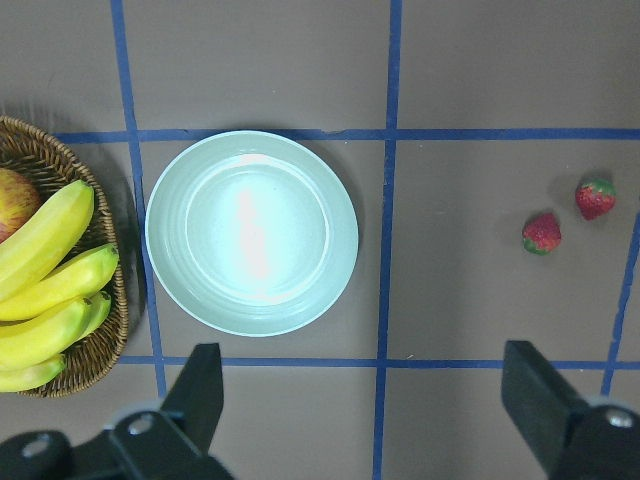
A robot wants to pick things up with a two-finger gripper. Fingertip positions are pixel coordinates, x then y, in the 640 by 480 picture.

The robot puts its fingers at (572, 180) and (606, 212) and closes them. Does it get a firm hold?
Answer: Yes

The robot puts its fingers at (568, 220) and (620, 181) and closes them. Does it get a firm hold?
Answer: Yes

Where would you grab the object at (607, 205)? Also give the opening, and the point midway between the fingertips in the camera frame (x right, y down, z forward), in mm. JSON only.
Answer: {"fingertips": [[577, 233], [602, 161]], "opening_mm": 69, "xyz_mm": [241, -37, 429]}

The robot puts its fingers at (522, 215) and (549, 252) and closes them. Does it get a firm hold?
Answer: Yes

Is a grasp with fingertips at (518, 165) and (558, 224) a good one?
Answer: No

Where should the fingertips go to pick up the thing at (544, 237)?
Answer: [[507, 234], [567, 231]]

